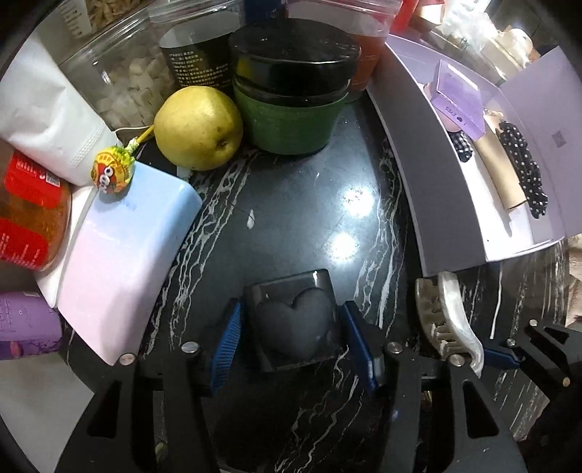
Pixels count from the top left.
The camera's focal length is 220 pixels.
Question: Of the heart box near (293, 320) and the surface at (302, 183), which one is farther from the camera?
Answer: The surface at (302, 183) lies farther out.

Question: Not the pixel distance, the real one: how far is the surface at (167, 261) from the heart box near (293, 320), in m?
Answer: 0.078 m

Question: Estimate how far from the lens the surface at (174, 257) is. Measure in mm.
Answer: The surface at (174, 257) sits about 122 mm away.

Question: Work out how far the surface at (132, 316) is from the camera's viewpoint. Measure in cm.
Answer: The depth is 9.5 cm.

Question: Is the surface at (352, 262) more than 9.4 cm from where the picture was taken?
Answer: yes

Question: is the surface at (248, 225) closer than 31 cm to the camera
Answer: yes

